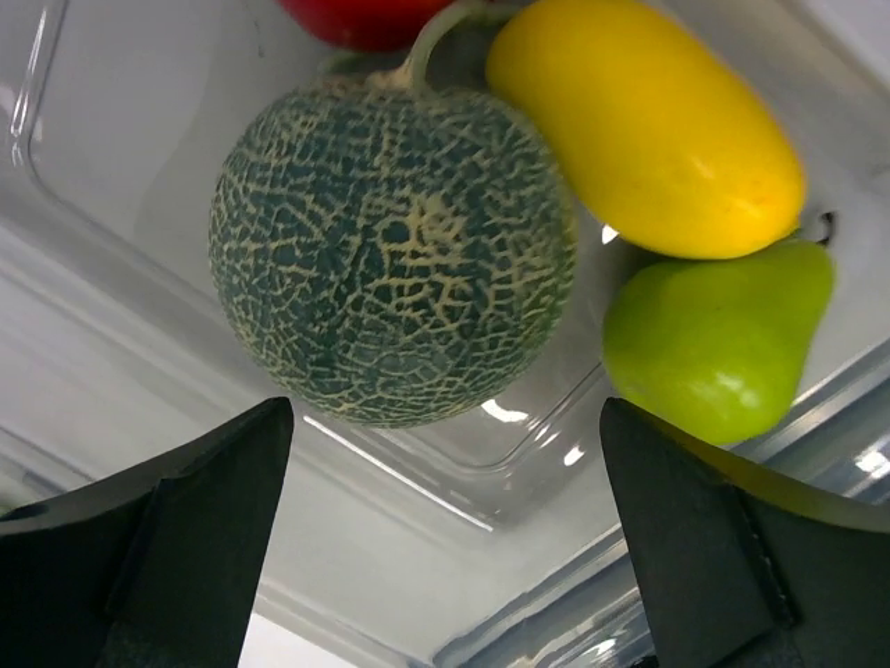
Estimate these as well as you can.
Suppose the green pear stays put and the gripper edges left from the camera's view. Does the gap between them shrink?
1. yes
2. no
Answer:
2.
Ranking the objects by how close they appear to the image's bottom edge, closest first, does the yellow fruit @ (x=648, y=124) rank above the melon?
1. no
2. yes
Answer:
1.
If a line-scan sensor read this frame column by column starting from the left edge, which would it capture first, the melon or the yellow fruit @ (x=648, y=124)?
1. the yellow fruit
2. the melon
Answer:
2.
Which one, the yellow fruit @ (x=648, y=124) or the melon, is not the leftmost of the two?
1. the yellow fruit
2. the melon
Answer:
1.
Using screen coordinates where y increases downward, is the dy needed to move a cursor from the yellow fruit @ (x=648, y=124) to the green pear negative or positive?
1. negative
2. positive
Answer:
2.
